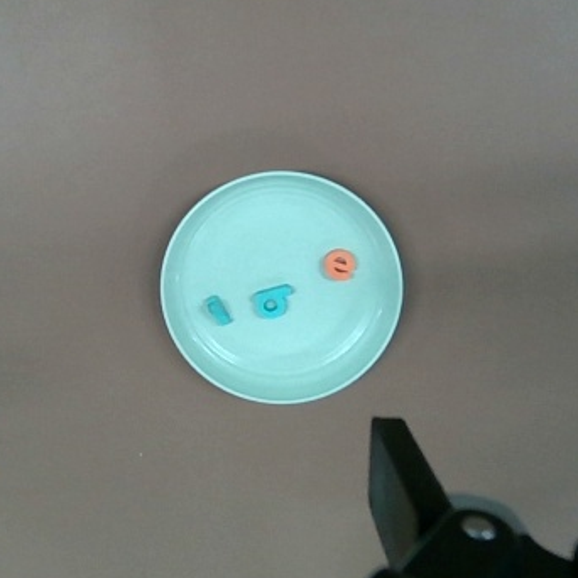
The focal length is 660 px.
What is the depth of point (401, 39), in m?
0.524
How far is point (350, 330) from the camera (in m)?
0.555
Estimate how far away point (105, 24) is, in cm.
53.6
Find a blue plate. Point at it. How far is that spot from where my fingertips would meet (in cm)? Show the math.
Where the fingertips would meet: at (184, 431), depth ≈ 16.4 cm
Blue plate: at (281, 325), depth ≈ 56.1 cm
Ahead = object depth - fingertip depth = 56.1 - 16.4 = 39.7 cm
Right of the fingertips ≈ 5.7 cm
Down from the fingertips ≈ 5.3 cm
Total distance = √(ahead² + right² + down²) = √(39.7² + 5.7² + 5.3²) = 40.5 cm
